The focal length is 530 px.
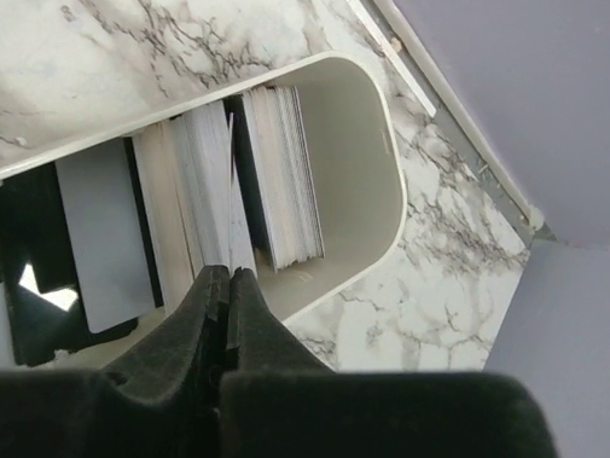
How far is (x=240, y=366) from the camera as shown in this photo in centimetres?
7.8

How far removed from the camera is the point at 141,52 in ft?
0.821

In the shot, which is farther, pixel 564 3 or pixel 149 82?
pixel 564 3

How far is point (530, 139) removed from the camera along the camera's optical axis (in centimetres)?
43.1

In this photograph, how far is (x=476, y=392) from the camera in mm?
34

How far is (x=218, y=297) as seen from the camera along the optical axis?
0.378 ft

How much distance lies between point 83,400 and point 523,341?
522mm

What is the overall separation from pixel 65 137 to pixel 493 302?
378 millimetres

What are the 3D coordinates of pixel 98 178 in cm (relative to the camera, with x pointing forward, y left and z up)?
(23.2, 9.5, 2.3)

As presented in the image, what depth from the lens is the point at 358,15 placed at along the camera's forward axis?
34.3cm

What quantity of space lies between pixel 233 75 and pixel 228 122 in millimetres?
74

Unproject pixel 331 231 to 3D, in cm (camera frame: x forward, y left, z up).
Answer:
(27.3, -1.3, -0.1)

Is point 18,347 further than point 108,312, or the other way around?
point 108,312

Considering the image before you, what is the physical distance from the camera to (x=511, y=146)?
17.75 inches

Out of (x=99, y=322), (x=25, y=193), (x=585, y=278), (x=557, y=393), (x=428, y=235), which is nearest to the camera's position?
(x=25, y=193)

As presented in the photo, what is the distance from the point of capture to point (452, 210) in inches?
16.71

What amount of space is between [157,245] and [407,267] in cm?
21.5

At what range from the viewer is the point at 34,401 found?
0.102ft

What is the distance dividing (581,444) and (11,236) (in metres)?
0.432

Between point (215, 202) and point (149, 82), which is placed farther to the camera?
point (149, 82)

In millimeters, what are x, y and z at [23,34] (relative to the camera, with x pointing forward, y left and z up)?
(215, 123, 85)

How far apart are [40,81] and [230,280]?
0.512 ft

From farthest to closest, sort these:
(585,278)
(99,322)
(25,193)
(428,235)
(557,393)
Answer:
1. (585,278)
2. (557,393)
3. (428,235)
4. (99,322)
5. (25,193)
